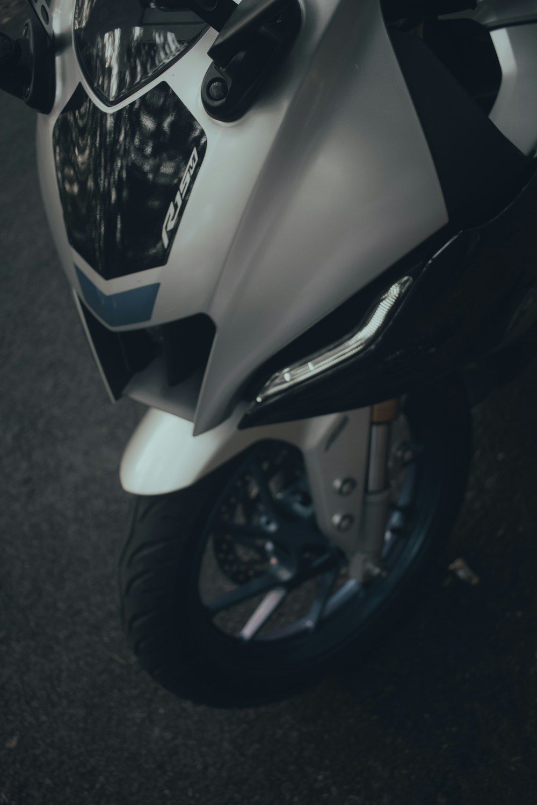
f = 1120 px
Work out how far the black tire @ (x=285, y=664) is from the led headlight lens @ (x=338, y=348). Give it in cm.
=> 59 cm
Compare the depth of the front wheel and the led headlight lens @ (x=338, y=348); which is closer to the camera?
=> the led headlight lens
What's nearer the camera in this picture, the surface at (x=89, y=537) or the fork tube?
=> the fork tube
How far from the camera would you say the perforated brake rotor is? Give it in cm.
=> 163 cm
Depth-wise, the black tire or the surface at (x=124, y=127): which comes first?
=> the surface at (x=124, y=127)
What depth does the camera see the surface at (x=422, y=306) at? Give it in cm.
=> 122 cm
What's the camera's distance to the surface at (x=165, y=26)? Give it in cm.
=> 116 cm
